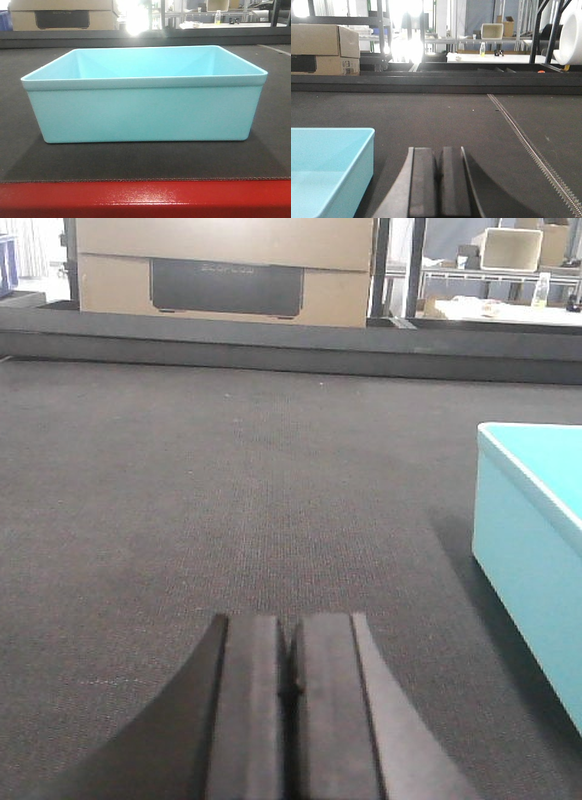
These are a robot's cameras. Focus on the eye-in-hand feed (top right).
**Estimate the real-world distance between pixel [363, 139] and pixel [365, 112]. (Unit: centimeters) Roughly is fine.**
Close to 36 centimeters.

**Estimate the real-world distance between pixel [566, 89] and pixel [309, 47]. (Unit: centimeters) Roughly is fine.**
Close to 114 centimeters.

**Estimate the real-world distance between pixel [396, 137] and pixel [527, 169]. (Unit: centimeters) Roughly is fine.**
Close to 34 centimeters.

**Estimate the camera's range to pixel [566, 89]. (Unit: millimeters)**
The depth is 1016 millimeters.

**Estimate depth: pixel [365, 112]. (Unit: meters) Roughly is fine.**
Depth: 0.80 meters.

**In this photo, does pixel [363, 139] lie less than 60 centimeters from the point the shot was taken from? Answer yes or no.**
Yes.

